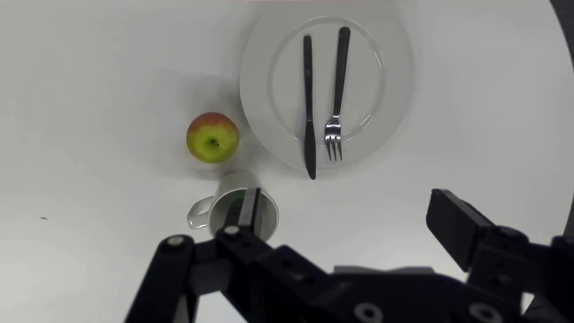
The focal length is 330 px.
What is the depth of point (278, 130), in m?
0.464
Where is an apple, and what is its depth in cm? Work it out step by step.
Location: (213, 137)
Endpoints: (185, 138), (239, 138)
Span in pixels = 239 - 185 = 54 px
Actual span ≈ 6.4 cm
Depth = focal length * actual span / span in pixels = 330 * 6.4 / 54 = 39.1 cm
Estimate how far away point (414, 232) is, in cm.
58.9
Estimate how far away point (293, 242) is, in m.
0.546
